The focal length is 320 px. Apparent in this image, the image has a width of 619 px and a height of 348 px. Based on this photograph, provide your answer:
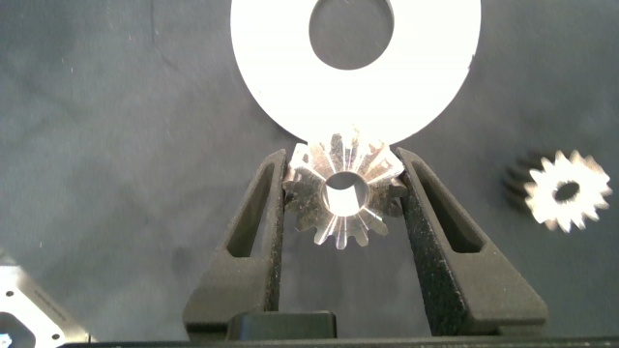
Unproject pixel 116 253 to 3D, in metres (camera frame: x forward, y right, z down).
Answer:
(0.229, -0.145, 0.058)

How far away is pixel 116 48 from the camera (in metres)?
0.198

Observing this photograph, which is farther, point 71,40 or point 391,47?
point 71,40

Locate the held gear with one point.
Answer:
[340,190]

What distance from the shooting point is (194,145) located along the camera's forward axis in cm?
20.7

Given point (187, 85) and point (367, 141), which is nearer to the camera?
point (367, 141)

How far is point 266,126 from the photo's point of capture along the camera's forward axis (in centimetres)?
20.0

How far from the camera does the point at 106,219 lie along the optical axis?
22.4 centimetres

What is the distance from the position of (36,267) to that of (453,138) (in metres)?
0.313

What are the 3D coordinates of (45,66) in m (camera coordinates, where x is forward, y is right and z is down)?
(0.204, -0.175, -0.071)

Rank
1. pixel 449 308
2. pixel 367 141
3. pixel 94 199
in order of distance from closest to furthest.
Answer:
1. pixel 449 308
2. pixel 367 141
3. pixel 94 199

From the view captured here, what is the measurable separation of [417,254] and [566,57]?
167 mm

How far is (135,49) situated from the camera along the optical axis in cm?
19.7

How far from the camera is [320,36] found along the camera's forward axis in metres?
0.184

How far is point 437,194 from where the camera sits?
0.314ft

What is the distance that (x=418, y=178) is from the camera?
0.324 ft

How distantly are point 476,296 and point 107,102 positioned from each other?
0.232m

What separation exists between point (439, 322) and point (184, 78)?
19.2 centimetres
